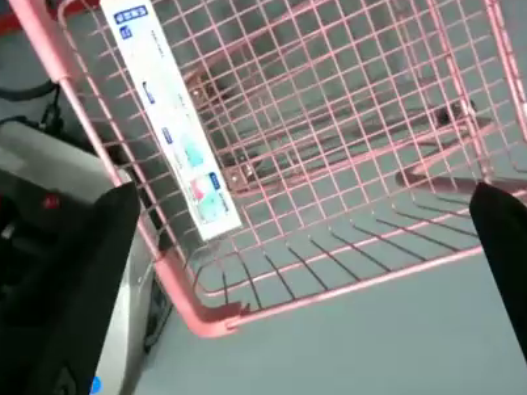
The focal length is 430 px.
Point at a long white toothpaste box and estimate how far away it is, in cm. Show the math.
Position in the image: (172, 116)
Edges: (150, 121), (191, 103)
Size in the image = sqrt((191 - 150)**2 + (121 - 103)**2) = 45 px
Physical size ~ 4.0 cm
Distance from the camera = focal length * physical size / size in the image = 430 * 4.0 / 45 = 38.2 cm
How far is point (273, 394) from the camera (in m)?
1.240
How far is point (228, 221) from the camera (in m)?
0.407
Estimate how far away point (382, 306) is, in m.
1.171
